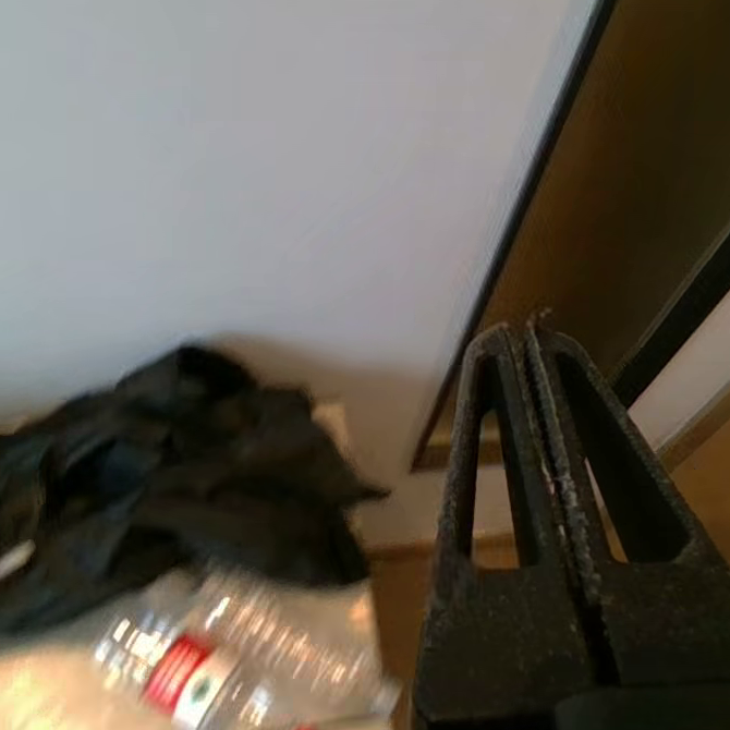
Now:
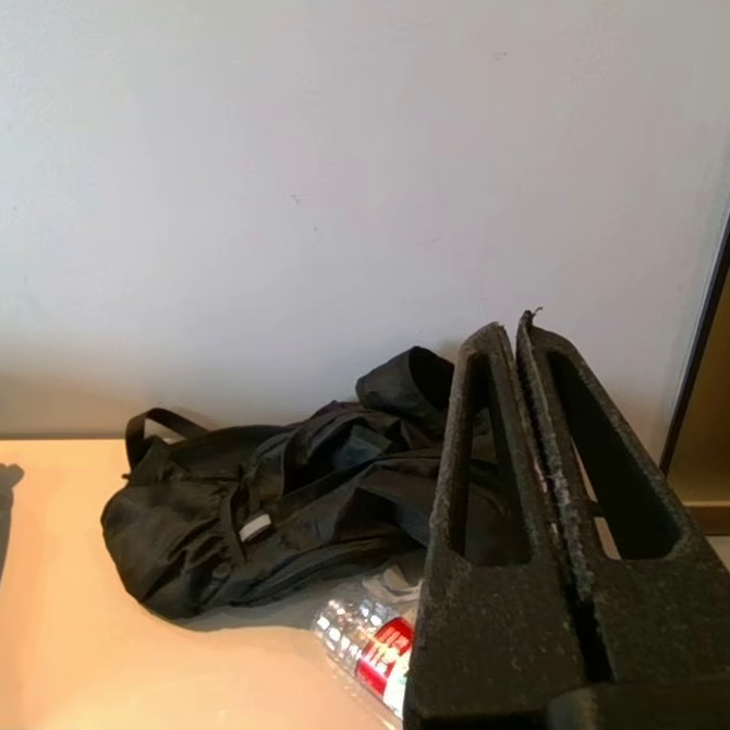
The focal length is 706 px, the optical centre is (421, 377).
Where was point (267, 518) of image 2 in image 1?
[27, 545]
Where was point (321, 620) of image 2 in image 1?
[100, 645]
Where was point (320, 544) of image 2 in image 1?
[94, 577]
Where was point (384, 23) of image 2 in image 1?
[126, 30]
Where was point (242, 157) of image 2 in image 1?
out of view
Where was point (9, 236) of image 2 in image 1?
out of view
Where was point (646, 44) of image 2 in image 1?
[427, 79]
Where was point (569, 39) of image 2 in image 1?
[347, 67]
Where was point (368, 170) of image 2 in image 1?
[117, 178]
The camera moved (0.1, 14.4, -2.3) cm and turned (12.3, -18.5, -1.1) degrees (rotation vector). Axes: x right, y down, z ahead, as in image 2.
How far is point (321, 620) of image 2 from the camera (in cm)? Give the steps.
Match in image 1: (100, 645)
Lens distortion: small
With the camera's turn undone = (100, 645) rotated by (-12.3, 18.5, 1.1) degrees = (322, 797)
Parallax in y = 797 - 620 = 177 px
Pixels from centre = 797 - 377 = 420 px
Depth = (focal length × move down - pixels from centre × move ahead) / parallax = (706 × 14.4 - 420 × (-2.3)) / 177 = (10166.4 - (-966)) / 177 = 11132.4 / 177 = 62.9 cm
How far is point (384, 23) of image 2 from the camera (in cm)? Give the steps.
Match in image 1: (126, 30)
Lens distortion: small
With the camera's turn undone = (126, 30) rotated by (-12.3, 18.5, 1.1) degrees = (386, 218)
Parallax in y = 218 - 23 = 195 px
Pixels from centre = 218 - 377 = -159 px
Depth = (focal length × move down - pixels from centre × move ahead) / parallax = (706 × 14.4 - (-159) × (-2.3)) / 195 = (10166.4 - 365.7) / 195 = 9800.7 / 195 = 50.3 cm
